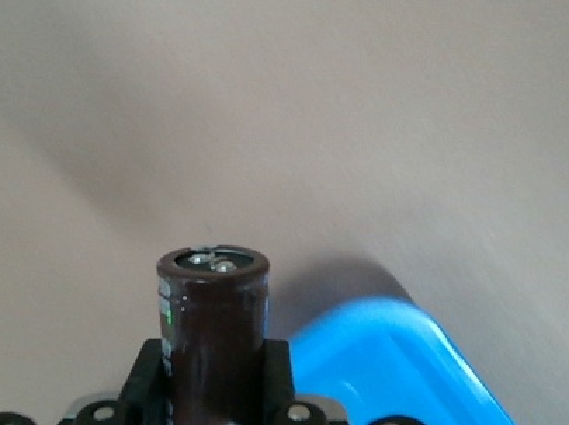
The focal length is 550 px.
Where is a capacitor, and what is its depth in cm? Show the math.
Pixel: (214, 292)
Endpoints: (166, 372), (262, 372)
Size in the image = 262 − 166 = 96 px
Actual size ≈ 2.5 cm
Depth = focal length × actual size ÷ size in the image = 550 × 2.5 ÷ 96 = 14.3 cm
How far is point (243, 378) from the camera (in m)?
0.139
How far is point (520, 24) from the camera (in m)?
0.247
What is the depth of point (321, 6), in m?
0.246
